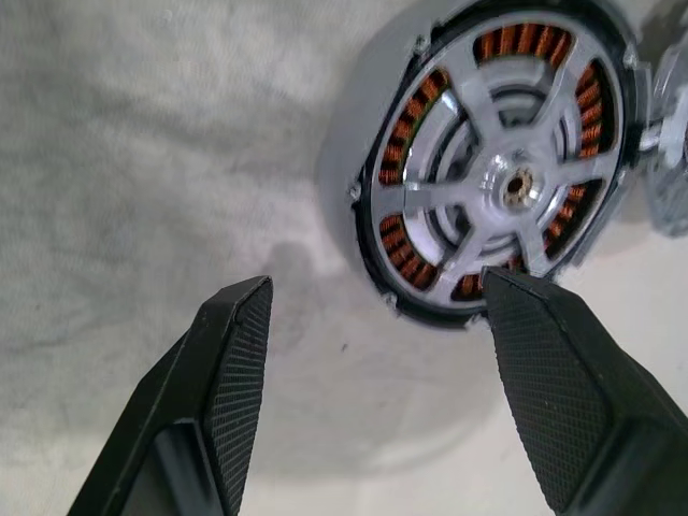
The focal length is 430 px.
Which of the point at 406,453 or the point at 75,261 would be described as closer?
the point at 75,261

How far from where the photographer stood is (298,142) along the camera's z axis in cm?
11.9

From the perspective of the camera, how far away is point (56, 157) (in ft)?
0.338

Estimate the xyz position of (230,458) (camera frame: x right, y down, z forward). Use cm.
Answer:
(-1.8, 3.3, 6.9)

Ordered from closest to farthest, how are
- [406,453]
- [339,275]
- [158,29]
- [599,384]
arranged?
[599,384]
[158,29]
[339,275]
[406,453]

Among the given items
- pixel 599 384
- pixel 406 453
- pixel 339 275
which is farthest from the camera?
pixel 406 453

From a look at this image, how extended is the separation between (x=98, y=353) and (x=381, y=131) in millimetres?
105

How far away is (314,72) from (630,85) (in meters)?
0.091

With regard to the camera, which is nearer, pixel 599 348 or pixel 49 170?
pixel 599 348

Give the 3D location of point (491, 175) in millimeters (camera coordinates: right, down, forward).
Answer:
(43, -23, 119)

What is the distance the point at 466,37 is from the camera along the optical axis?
0.102 meters

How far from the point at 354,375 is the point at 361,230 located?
6.7 cm

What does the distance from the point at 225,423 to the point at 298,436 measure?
0.113m

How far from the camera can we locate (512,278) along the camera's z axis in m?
0.090

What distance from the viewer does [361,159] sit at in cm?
11.8

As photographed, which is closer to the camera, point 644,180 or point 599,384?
point 599,384

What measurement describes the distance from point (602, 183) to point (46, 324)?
172 millimetres

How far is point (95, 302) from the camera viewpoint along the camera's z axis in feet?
0.393

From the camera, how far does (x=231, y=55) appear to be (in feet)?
0.351

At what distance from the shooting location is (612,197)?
137 mm

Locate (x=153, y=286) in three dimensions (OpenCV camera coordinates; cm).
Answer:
(-5.4, 0.9, 12.3)

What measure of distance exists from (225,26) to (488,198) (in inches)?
3.30

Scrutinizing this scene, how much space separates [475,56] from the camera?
10.9 centimetres
